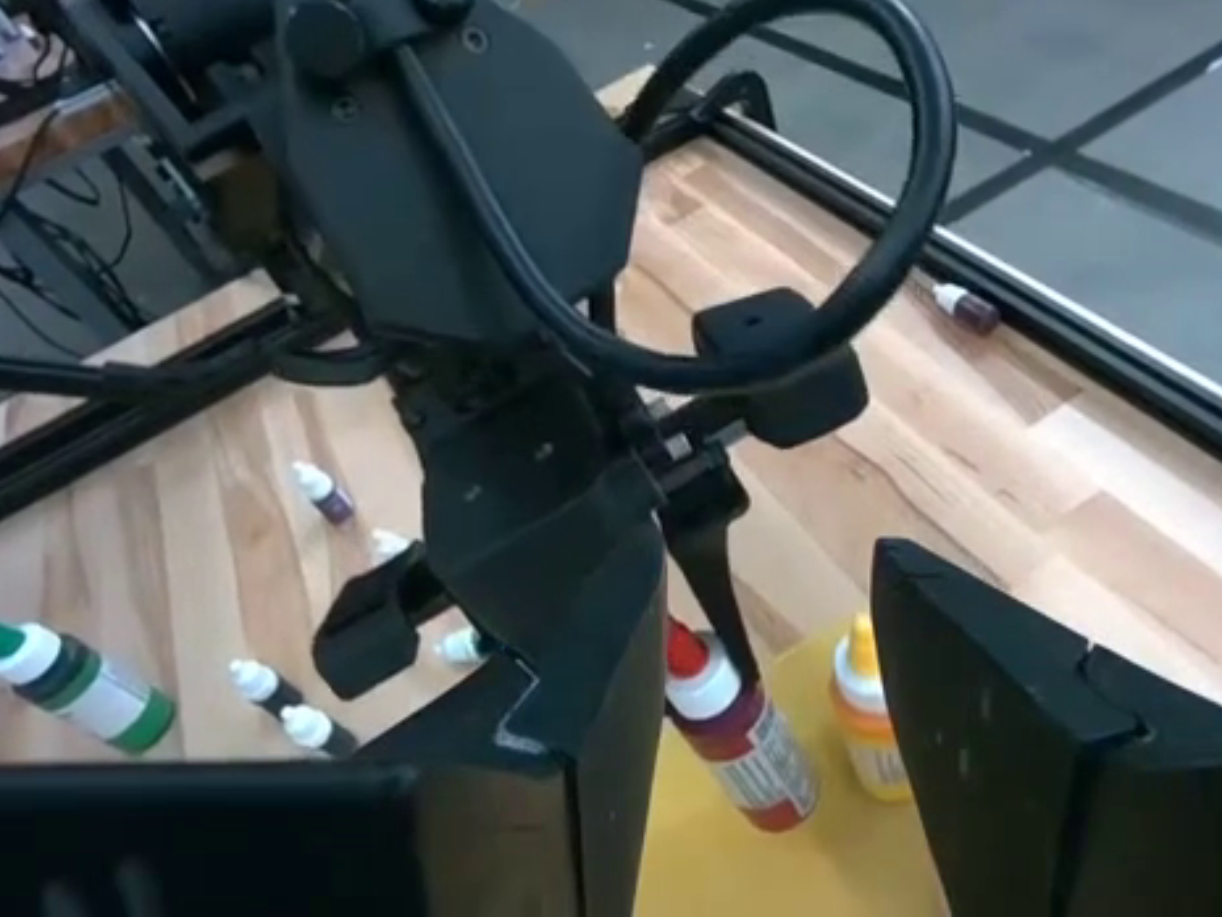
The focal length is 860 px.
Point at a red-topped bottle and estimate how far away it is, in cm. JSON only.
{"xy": [729, 721], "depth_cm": 29.3}
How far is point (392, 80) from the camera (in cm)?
15.8
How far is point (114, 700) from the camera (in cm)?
45.7
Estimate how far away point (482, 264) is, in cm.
16.4
